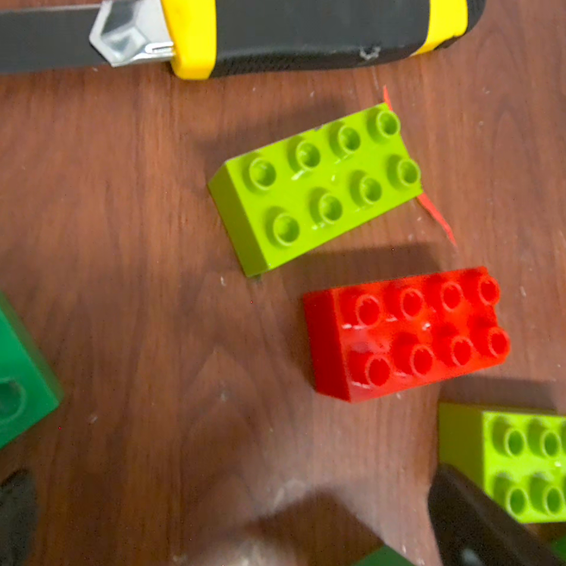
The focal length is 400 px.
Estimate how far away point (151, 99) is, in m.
0.13
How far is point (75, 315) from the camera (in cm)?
11.1
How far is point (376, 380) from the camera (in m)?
0.12
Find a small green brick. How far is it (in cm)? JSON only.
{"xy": [307, 187], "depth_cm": 12.0}
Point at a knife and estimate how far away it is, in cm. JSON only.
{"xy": [386, 4], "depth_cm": 14.3}
